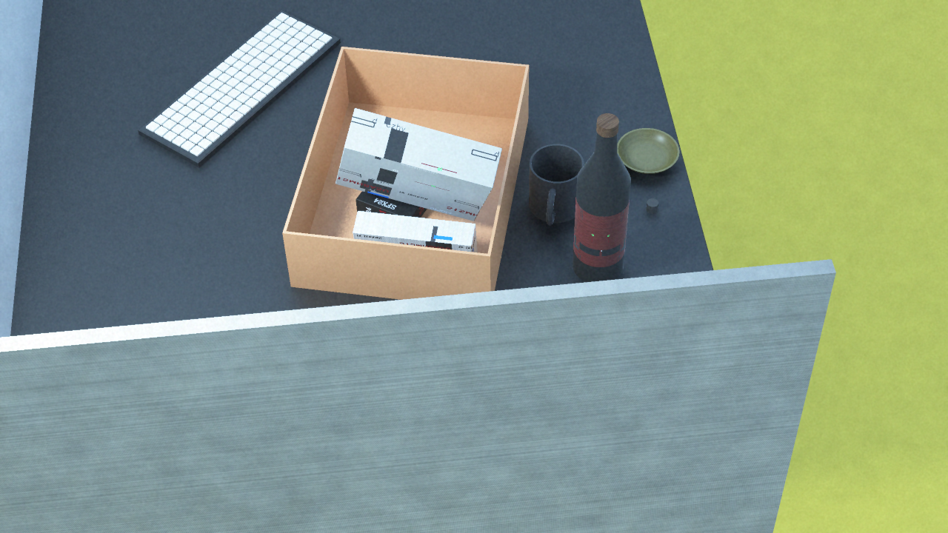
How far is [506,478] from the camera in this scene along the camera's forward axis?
6.713ft

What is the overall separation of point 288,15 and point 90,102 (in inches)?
14.55

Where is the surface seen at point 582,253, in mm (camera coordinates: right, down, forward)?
(158, -19, 2350)

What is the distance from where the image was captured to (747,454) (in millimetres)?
2065

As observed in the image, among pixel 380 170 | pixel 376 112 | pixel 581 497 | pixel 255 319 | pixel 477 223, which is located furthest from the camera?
pixel 376 112

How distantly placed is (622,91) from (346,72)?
1.492 ft

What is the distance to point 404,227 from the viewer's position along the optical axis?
2324 mm

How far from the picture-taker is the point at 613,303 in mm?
1798

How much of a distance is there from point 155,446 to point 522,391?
17.30 inches

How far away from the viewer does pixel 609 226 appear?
2.290 meters

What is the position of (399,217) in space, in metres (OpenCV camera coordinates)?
(-0.108, -0.071, 2.334)

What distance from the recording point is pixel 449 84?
257.6cm

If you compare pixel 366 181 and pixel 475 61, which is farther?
pixel 475 61

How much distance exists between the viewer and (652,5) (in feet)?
12.985

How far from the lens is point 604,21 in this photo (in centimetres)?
276.8

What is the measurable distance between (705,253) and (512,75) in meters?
0.419

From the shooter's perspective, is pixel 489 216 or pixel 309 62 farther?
pixel 309 62
